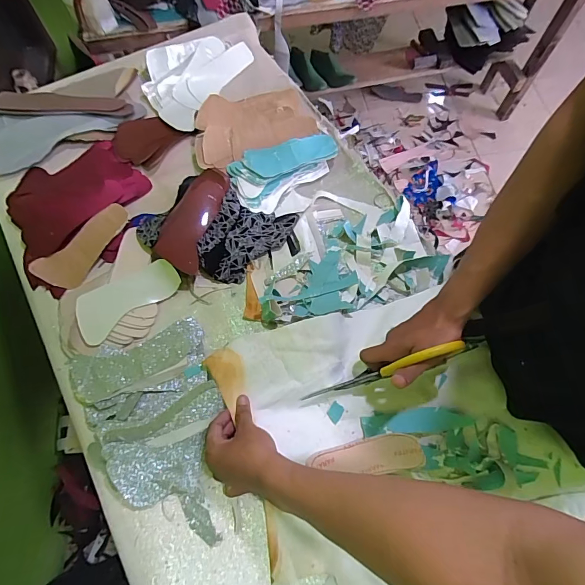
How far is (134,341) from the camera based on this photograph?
572 millimetres

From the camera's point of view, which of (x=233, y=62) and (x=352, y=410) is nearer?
(x=352, y=410)

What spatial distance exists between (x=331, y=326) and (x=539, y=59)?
162.5 cm

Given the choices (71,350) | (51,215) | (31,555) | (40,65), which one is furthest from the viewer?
(40,65)

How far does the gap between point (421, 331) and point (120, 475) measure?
0.414 m

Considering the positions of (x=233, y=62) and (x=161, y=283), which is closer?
(x=161, y=283)

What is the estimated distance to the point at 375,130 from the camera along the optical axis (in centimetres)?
174.7

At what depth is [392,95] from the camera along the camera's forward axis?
183.5 cm

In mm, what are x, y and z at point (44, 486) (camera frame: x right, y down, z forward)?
(-691, 542, 1071)

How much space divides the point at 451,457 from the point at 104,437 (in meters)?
0.453

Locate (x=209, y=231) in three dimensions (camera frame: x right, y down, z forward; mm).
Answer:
(-137, -100, 632)

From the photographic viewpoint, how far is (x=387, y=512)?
28.9cm

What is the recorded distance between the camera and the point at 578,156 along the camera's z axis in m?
0.350

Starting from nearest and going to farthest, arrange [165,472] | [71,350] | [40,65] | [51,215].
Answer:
1. [165,472]
2. [71,350]
3. [51,215]
4. [40,65]

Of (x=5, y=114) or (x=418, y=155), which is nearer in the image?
(x=5, y=114)

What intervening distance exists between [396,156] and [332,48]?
563 millimetres

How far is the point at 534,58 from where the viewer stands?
150.2cm

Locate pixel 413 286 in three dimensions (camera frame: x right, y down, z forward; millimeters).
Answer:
(190, -9, 602)

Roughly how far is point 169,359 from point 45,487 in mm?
855

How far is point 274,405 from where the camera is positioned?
0.524 m

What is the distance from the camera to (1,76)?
4.402 ft

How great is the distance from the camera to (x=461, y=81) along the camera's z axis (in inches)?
73.30

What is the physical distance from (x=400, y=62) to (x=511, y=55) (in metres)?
0.442
